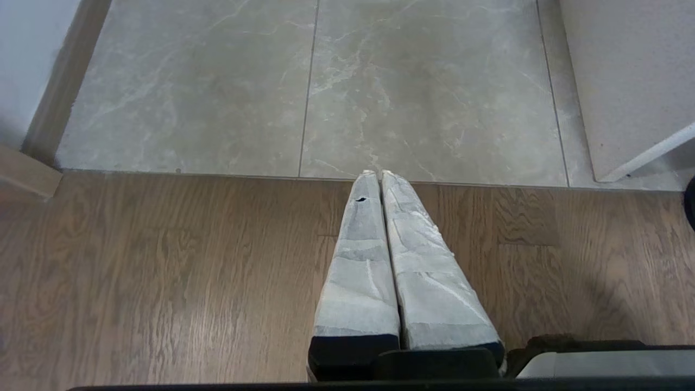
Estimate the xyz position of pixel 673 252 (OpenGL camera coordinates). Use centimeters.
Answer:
(68.3, -10.3, -73.4)

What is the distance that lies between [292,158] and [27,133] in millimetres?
591

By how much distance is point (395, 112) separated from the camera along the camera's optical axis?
2.832ft

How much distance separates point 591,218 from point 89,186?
1.130m

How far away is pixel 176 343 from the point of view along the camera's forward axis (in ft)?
2.274

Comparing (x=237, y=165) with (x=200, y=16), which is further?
(x=200, y=16)

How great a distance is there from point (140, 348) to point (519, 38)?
115.2 cm

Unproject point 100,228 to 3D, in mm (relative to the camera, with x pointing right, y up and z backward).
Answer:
(-545, -56, -776)

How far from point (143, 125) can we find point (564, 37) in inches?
43.64

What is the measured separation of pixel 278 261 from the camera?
0.745 m

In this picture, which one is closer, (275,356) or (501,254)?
(275,356)

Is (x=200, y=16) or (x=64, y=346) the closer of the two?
(x=64, y=346)

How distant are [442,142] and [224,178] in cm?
51.5

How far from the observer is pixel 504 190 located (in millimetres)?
789

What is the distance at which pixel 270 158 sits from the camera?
32.53 inches

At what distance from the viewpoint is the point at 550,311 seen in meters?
0.704

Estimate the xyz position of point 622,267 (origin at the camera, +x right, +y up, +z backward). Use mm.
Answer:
(572, -134, -727)

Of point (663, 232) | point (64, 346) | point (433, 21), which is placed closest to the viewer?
point (64, 346)

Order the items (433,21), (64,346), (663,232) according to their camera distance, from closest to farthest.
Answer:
(64,346), (663,232), (433,21)

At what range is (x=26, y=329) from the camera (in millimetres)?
708

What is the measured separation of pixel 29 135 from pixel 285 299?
689 millimetres

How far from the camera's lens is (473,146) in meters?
0.827

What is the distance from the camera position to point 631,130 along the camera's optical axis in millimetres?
680
